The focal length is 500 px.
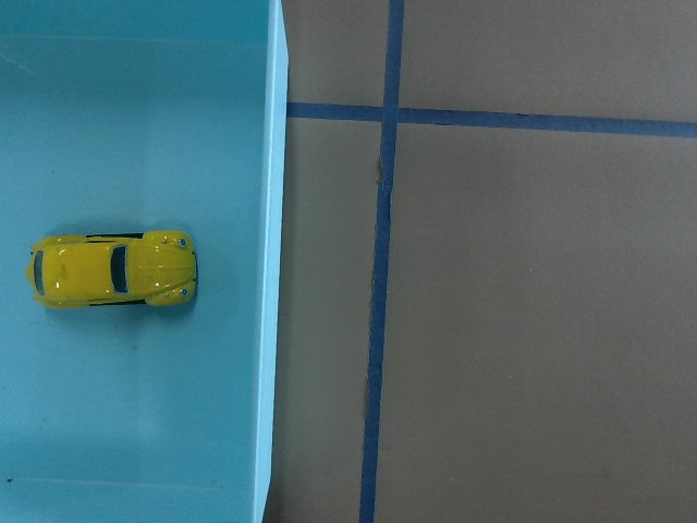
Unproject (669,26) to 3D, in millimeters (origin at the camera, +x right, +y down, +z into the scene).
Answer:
(219, -160, 343)

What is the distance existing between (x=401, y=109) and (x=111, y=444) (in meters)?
0.30

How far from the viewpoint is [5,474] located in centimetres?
34.5

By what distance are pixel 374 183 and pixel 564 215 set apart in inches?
5.19

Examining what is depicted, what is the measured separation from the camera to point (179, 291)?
32.7 cm

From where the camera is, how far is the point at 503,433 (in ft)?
1.13

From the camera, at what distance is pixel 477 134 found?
0.34 m

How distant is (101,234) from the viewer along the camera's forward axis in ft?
1.13

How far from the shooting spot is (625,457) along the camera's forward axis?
34.5 cm

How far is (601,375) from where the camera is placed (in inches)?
13.57

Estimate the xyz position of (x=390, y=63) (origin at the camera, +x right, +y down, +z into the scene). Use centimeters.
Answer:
(2.8, -13.4, 34.4)

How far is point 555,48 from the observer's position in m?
0.34

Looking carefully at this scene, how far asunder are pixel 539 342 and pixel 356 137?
188 millimetres

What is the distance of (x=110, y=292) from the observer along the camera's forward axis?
31.2 cm

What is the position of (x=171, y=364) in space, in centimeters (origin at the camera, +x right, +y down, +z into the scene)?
(-12.2, 7.1, 34.4)

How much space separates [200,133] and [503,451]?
300mm

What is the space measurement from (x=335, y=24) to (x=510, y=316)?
232 mm

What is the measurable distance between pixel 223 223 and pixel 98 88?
12.5 cm
